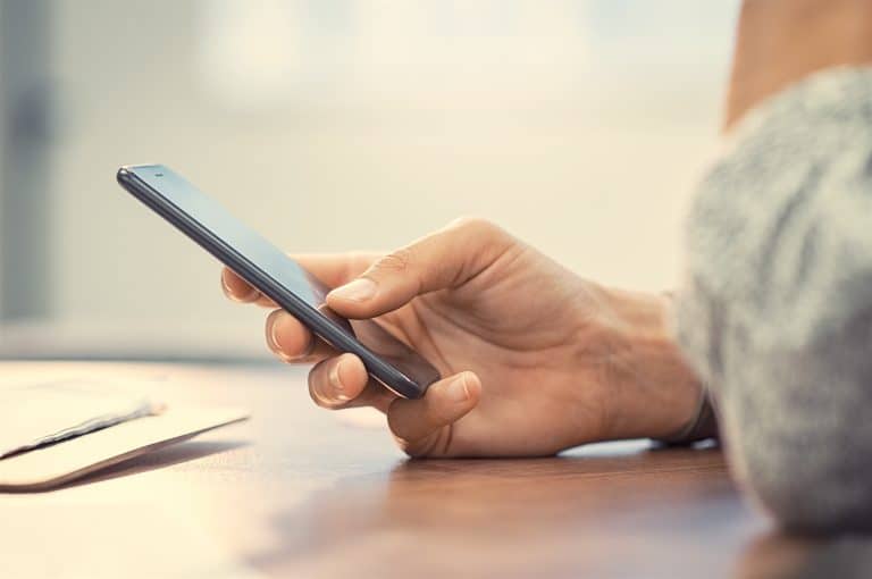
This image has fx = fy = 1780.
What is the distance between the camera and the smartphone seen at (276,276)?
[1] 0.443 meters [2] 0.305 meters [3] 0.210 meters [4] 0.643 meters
[4] 0.643 meters
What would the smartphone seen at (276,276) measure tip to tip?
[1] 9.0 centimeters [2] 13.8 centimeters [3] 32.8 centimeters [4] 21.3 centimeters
[2] 13.8 centimeters
